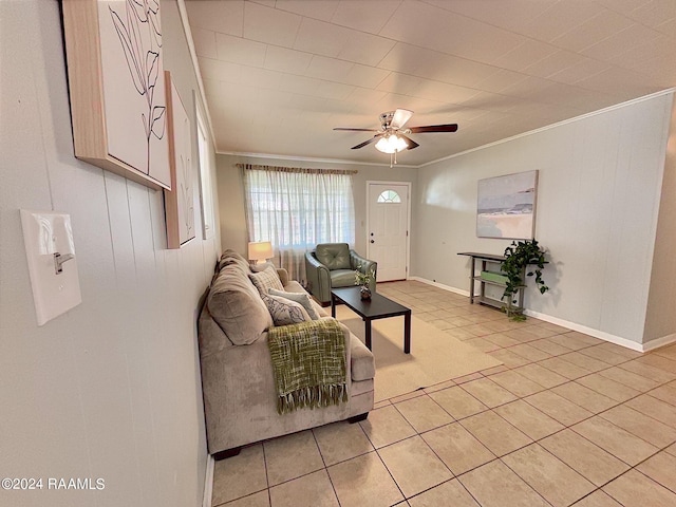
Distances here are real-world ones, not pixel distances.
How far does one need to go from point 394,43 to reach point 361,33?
0.24 m

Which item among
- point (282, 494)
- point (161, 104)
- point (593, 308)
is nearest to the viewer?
point (161, 104)

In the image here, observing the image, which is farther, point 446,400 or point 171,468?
point 446,400

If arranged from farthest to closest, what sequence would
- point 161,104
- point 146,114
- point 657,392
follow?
point 657,392, point 161,104, point 146,114

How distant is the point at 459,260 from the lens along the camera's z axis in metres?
4.77

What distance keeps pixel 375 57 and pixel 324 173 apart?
3.04 metres

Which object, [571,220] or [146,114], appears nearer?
[146,114]

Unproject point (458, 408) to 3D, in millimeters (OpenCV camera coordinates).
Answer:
(858, 1098, 1964)

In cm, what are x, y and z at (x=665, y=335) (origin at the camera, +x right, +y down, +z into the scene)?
(340, 85, 287)

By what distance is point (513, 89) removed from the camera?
236cm

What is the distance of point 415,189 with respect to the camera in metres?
5.72

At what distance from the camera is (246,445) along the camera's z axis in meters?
1.60

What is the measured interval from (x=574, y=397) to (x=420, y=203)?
4166 millimetres

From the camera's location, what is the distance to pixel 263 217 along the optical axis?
457cm

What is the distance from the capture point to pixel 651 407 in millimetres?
1943

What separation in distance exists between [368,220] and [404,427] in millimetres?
3989

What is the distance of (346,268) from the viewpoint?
4.80 m

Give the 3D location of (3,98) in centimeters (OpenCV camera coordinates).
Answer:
(-34, -16, 28)

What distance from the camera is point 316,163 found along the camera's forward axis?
16.0 feet

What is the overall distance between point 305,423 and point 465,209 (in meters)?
4.11

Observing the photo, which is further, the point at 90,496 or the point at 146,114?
the point at 146,114

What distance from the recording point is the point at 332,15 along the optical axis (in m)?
1.49

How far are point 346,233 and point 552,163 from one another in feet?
10.2
